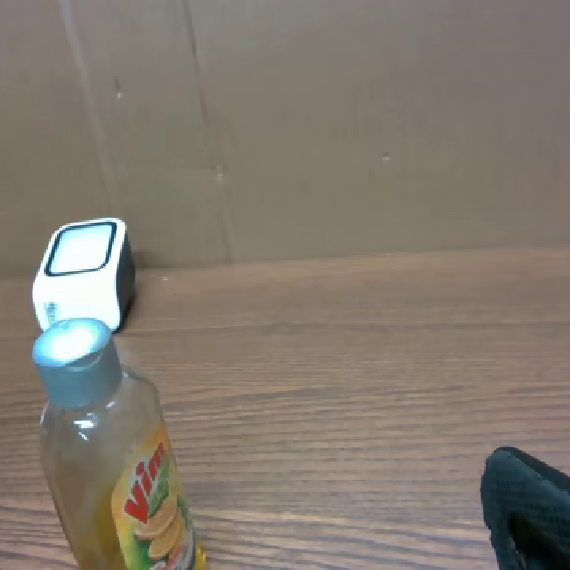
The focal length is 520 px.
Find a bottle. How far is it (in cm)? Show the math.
Position in the image: (106, 448)
Edges: (45, 470), (167, 435)
Apparent span = √((167 − 45)² + (470 − 435)²) = 127 px
Physical span ≈ 5.1 cm
Distance from the camera = focal length × physical span ÷ apparent span = 520 × 5.1 ÷ 127 = 20.9 cm
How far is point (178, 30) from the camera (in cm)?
55.0
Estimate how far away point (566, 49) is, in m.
0.49
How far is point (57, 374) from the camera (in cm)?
19.7
